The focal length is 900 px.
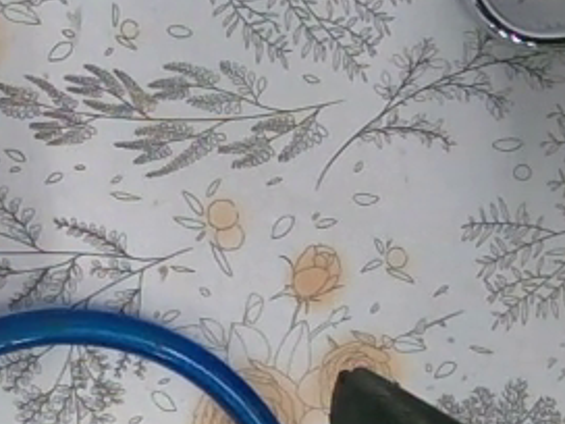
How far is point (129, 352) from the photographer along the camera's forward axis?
28.4cm

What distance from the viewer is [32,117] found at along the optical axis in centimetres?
27.9

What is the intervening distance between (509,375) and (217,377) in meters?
0.111

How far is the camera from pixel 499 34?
332 mm

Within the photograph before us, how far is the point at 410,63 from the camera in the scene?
324mm

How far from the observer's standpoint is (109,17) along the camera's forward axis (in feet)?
0.942

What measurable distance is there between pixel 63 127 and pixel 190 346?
0.268ft

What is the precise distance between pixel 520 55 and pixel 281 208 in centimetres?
10.2

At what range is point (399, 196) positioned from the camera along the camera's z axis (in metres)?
0.323

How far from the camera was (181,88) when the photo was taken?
0.296 meters

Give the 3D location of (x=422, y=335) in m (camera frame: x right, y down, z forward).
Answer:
(0.047, 0.044, 0.326)

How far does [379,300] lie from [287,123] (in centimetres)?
6.9

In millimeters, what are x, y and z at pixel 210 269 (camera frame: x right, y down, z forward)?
(-25, 19, 300)

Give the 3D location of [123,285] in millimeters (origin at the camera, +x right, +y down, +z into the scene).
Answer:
(-53, 24, 289)

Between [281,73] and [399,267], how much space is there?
78 mm

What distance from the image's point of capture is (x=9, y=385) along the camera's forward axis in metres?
0.277

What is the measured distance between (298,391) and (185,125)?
98 millimetres

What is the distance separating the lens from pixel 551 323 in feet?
1.128
